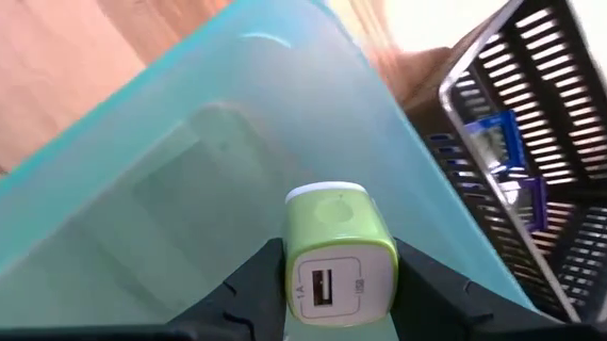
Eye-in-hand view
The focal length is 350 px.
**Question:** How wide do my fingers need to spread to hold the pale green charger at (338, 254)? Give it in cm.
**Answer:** 2.8 cm.

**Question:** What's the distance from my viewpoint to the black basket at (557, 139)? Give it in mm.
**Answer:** 213 mm.

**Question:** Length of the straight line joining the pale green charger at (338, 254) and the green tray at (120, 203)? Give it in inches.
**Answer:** 3.3 in.

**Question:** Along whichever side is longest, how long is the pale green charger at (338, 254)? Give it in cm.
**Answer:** 4.1 cm.

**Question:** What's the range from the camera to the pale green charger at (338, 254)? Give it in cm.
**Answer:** 8.5 cm.

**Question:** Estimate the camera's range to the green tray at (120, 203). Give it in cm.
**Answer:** 12.3 cm.

